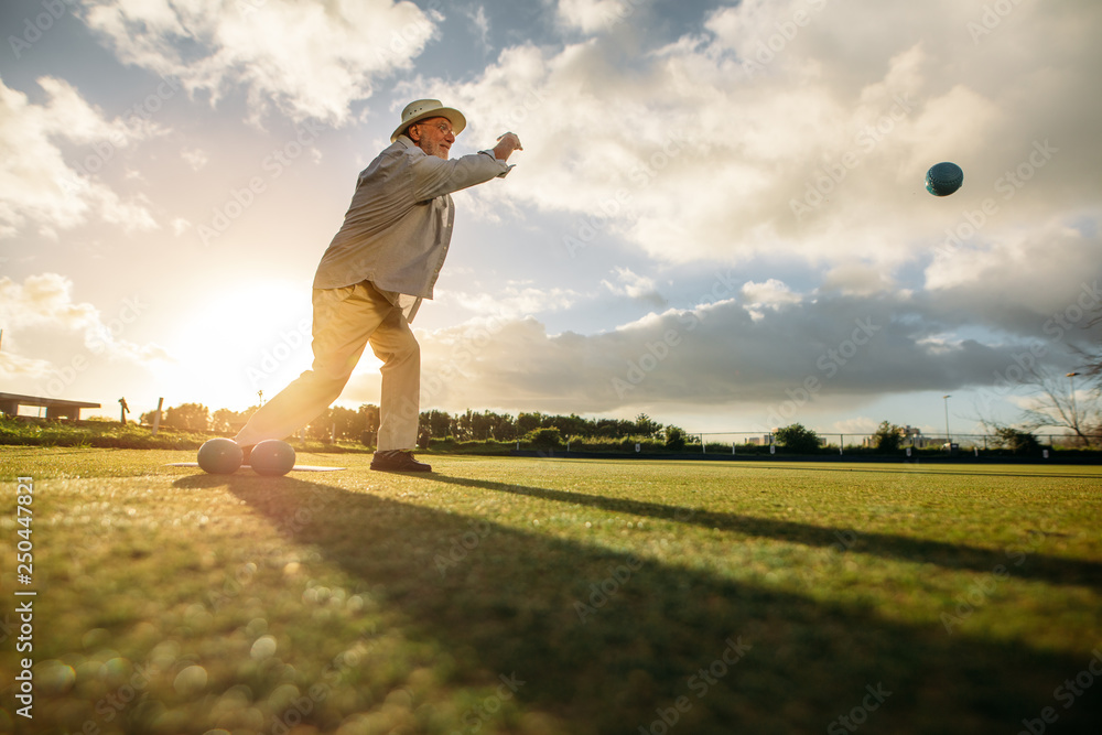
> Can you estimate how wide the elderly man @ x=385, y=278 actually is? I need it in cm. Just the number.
50.4
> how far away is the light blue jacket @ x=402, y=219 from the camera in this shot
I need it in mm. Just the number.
2808
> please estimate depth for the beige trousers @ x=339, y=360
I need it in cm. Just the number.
268.7
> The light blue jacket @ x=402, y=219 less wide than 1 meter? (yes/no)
yes
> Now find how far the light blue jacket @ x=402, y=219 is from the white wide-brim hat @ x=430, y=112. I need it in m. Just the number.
0.592
